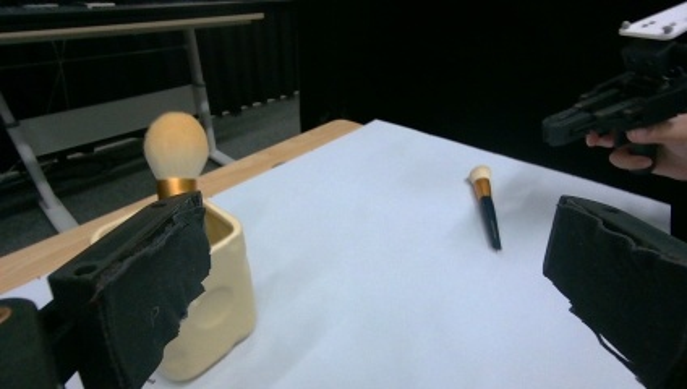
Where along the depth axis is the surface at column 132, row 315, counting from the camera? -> 6.2 cm
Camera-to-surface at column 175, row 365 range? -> 24.7 cm
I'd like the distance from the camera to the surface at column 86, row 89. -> 160.5 cm
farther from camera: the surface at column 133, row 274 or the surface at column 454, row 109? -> the surface at column 454, row 109
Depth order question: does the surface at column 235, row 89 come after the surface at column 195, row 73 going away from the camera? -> yes
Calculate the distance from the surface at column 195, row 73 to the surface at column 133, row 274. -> 180.4 cm
